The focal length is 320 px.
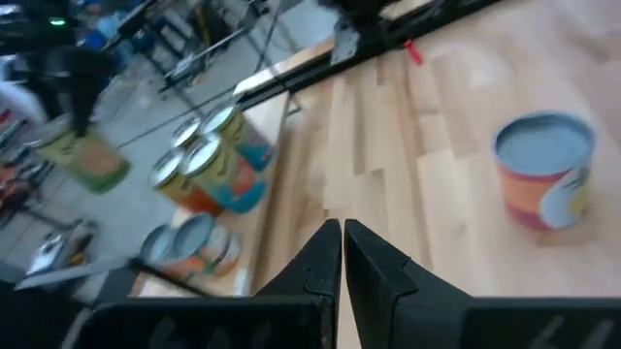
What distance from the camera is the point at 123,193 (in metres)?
3.06

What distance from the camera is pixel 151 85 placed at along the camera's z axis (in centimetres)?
474.8

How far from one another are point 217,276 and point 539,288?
0.33m

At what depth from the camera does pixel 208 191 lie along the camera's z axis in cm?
40.3

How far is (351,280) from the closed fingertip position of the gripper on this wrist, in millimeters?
23

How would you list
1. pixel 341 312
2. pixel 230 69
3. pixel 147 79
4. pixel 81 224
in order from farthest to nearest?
1. pixel 147 79
2. pixel 230 69
3. pixel 81 224
4. pixel 341 312

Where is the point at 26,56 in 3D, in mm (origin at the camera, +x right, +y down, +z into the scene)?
(-341, -144, 371)

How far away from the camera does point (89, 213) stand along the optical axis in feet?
10.34

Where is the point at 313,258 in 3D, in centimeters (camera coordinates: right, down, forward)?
(0.0, 1.9, 7.5)

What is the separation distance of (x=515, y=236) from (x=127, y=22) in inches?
174.64

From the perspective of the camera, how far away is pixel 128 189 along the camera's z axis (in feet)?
10.04

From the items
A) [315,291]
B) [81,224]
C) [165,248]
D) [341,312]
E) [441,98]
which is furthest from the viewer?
[81,224]

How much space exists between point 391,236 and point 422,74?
0.927 feet

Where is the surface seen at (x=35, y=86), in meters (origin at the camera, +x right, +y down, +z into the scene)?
(-0.365, -0.119, 0.408)

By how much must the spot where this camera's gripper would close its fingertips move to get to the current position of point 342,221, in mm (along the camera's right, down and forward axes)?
(27, 37, 291)

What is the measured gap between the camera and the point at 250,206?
0.43 metres

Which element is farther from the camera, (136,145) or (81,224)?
(136,145)

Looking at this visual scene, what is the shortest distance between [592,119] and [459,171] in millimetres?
133

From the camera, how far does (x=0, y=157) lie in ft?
13.21

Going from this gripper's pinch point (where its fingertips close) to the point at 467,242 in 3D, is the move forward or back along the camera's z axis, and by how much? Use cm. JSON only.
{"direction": "forward", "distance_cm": 19.5}

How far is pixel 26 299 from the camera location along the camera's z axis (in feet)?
6.34

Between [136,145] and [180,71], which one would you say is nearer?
[136,145]

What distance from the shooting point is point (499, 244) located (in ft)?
0.95

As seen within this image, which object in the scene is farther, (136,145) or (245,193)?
(136,145)

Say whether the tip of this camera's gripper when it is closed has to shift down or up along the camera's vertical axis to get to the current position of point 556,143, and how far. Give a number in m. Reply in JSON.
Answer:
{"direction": "up", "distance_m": 0.044}

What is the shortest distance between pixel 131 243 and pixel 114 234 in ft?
1.27

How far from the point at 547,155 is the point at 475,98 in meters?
0.20
